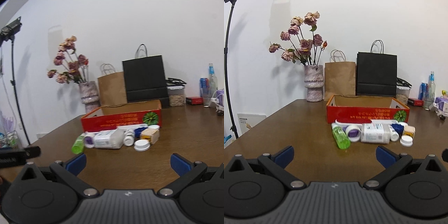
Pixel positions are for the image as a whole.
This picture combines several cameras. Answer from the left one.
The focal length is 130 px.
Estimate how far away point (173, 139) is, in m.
0.371
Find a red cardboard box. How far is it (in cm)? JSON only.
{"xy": [121, 119], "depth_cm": 48.2}
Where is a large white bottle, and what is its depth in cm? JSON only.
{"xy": [109, 139], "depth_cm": 35.6}
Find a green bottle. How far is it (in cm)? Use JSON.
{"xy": [78, 144], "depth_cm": 37.5}
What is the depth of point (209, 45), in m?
0.655
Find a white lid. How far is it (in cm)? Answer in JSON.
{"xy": [142, 145], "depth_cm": 34.1}
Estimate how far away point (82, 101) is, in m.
0.860
